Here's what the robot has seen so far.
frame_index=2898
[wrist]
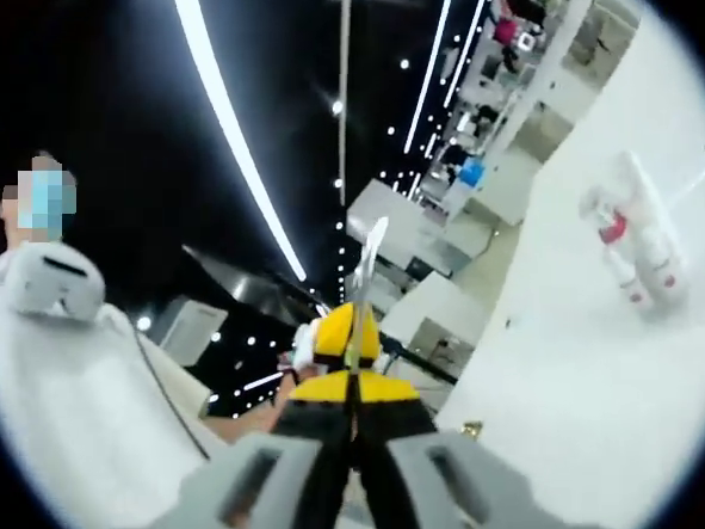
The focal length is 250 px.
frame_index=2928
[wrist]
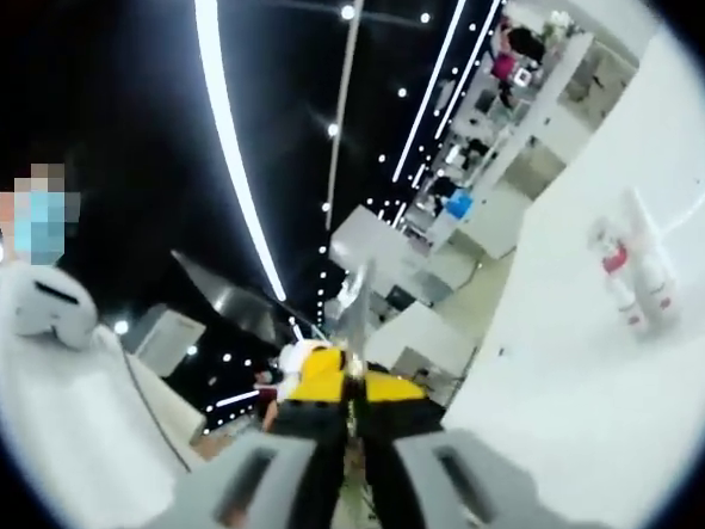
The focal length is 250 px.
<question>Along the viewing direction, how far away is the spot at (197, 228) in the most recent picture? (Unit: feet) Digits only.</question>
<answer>7.5</answer>
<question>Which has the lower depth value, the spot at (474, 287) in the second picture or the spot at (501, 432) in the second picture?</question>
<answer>spot at (501, 432) in the second picture</answer>
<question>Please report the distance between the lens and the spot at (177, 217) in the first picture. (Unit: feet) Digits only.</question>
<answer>6.5</answer>
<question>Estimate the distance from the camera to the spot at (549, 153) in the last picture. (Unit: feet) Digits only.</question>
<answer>9.0</answer>
